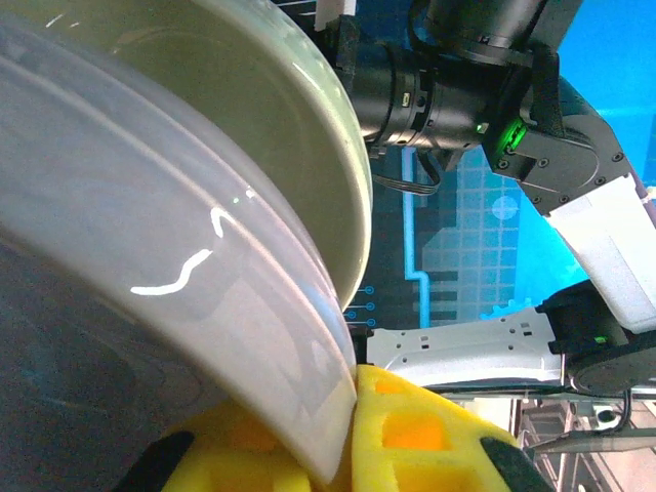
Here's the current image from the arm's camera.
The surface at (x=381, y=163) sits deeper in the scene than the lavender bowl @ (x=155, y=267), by 66.8cm.
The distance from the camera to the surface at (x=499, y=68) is 23.1cm.
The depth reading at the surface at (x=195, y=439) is 6.2cm.
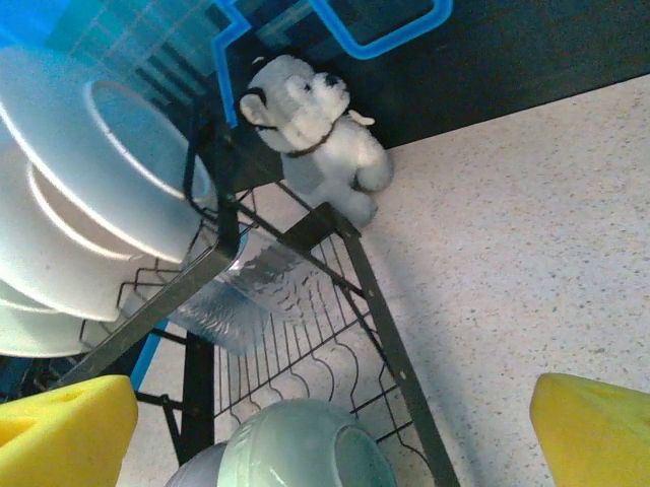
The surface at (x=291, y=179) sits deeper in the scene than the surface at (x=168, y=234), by 27.7cm.
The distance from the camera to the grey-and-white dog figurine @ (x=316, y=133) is 47.2cm.
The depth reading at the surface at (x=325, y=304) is 48.7cm.
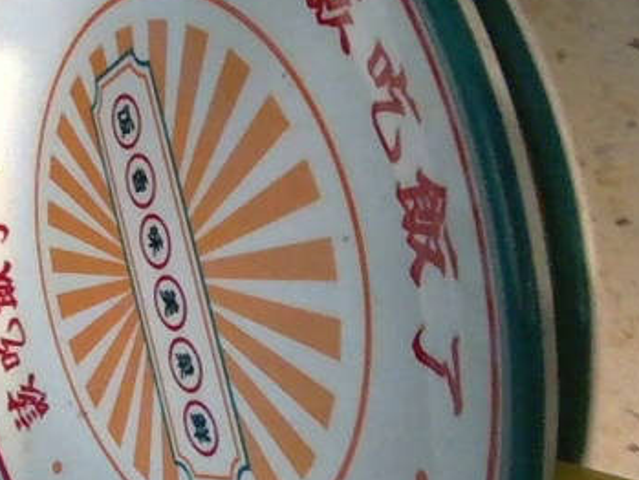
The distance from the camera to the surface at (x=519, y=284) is 7.8cm.
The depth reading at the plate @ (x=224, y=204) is 14.6cm.
